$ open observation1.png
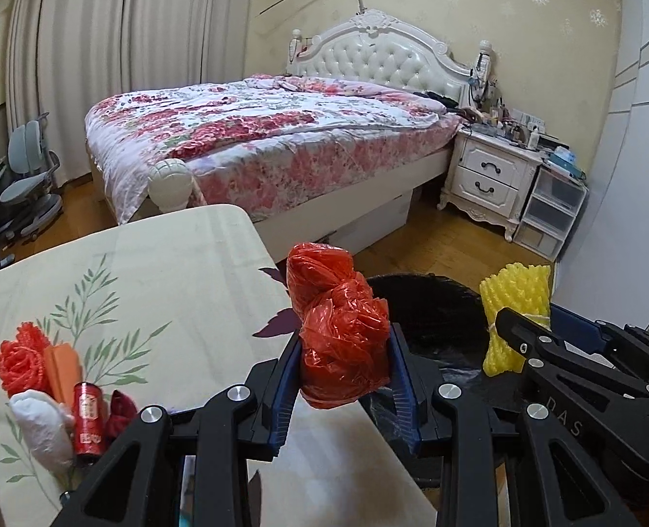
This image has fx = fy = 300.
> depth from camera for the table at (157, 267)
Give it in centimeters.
Around 26.4 centimeters.
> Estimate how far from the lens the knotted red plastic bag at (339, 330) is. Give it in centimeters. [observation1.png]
It's about 10.1 centimeters away.
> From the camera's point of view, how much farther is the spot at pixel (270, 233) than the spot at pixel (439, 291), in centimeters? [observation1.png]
It's 44.0 centimeters farther away.
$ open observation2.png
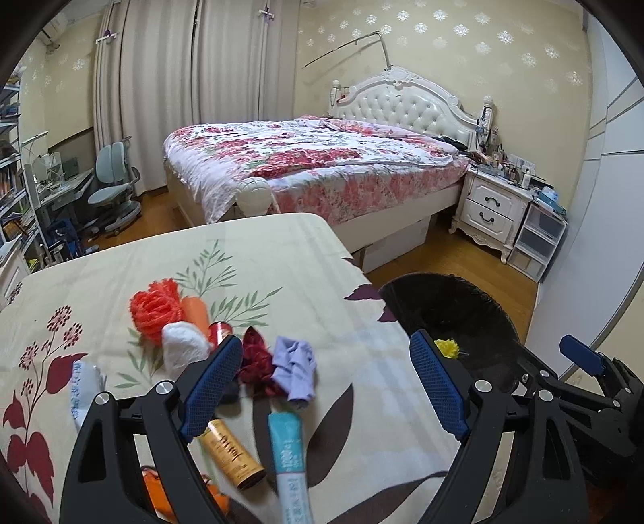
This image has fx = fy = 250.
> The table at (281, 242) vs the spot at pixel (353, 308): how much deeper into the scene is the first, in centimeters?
9.3 centimeters farther.
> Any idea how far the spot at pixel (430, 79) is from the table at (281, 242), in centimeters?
Estimated: 239.5 centimeters.
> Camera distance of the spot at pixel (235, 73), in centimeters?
Estimated at 203.7 centimeters.
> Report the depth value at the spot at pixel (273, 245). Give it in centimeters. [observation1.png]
It's roughly 85.3 centimeters from the lens.
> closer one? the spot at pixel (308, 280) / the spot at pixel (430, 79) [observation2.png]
That would be the spot at pixel (308, 280).
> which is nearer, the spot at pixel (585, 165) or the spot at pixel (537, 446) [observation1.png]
The spot at pixel (537, 446) is nearer the lens.
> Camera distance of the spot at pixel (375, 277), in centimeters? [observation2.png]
Approximately 130.7 centimeters.
